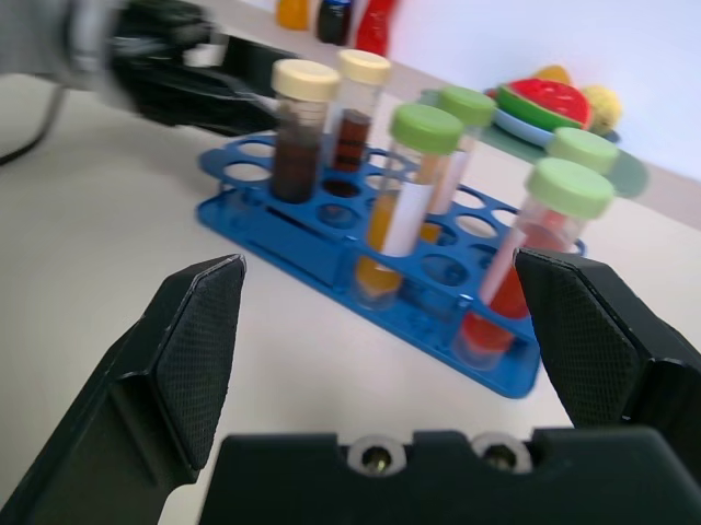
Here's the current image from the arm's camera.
Q1. In terms of the image's left and right, which way does the green cap at 571,188 go to reach the test tube?
A1. Left

Q2. Is the green cap at 571,188 narrow enough to fit between gripper fingers opened all the way to 6 centimeters? Reply YES or NO.
A2. YES

Q3. relative to the test tube, is the green cap at 571,188 down or up in the photo
A3. Down

